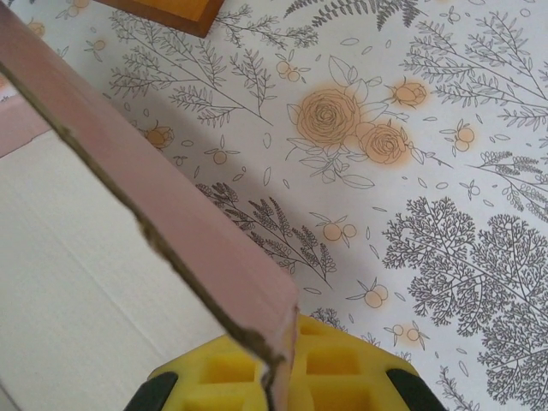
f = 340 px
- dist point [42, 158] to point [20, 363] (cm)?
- I'd say 13.5cm.
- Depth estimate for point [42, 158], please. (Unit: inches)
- 9.2in from the camera.
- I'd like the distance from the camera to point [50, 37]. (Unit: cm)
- Maybe 25.6cm.
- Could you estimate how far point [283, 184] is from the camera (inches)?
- Looks like 8.7in.
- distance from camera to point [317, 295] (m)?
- Roughly 0.208m.
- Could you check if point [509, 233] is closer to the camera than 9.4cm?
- no
